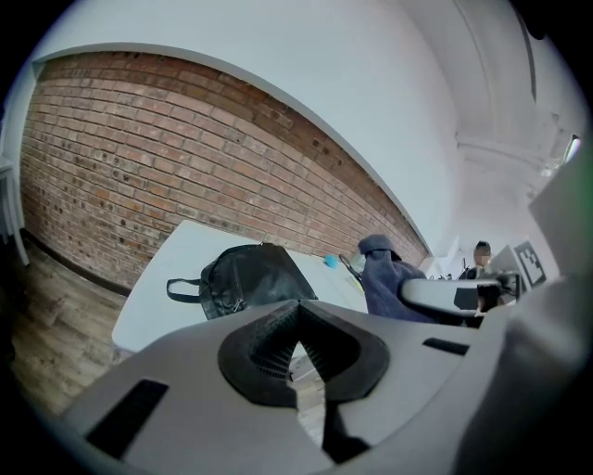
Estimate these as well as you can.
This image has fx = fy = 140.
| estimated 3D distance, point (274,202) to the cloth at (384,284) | 67.8 cm |
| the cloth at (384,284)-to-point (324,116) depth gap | 36.3 cm |
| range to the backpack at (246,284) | 34.5 cm |
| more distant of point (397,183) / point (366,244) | point (397,183) |
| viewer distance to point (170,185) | 50.3 cm |
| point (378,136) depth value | 61.3 cm |
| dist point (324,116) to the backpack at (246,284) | 70.3 cm |
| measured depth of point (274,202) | 73.7 cm |
